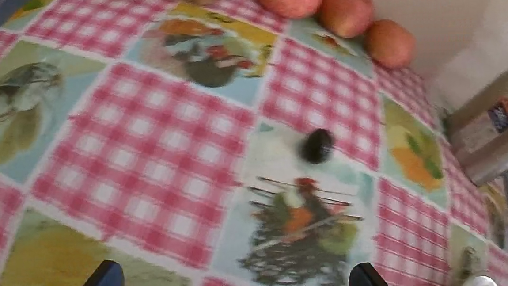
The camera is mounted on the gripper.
which is longer irl, the small dark round fruit at (x=316, y=148) or the small brown round fruit at (x=389, y=44)
=> the small brown round fruit
Starting at the small dark round fruit at (x=316, y=148) in the picture, would you move down or up to reach the small brown round fruit at (x=389, y=44)?
=> up
State which way the small brown round fruit at (x=389, y=44) must move sideways for it to be horizontally centred in the photo.
=> left
